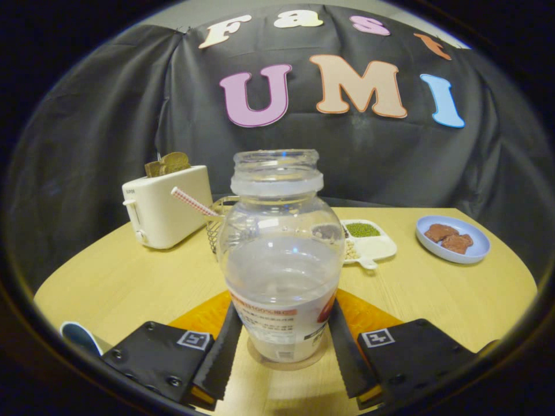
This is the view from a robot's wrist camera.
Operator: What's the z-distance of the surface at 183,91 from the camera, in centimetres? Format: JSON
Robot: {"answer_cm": 69.9}
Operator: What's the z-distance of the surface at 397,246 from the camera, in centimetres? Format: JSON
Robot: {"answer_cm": 27.8}
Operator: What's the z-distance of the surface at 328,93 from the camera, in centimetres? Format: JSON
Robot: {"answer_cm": 53.3}
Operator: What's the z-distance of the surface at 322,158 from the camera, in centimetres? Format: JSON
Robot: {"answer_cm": 62.3}
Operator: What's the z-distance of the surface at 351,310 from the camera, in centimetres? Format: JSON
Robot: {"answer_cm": 9.5}
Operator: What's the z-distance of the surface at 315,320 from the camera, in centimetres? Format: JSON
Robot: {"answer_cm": 8.5}
